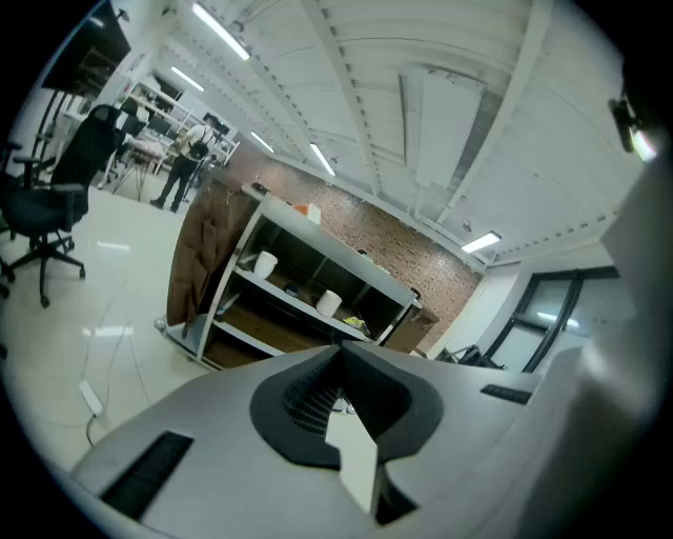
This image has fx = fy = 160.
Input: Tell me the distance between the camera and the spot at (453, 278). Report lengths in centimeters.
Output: Around 334cm.
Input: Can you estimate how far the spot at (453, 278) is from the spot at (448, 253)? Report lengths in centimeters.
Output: Around 63cm.
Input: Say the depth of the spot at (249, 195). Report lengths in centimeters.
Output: Around 50cm.
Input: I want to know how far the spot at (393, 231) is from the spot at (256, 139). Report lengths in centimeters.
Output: Around 498cm.
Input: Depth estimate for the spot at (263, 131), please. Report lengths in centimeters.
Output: Around 364cm.
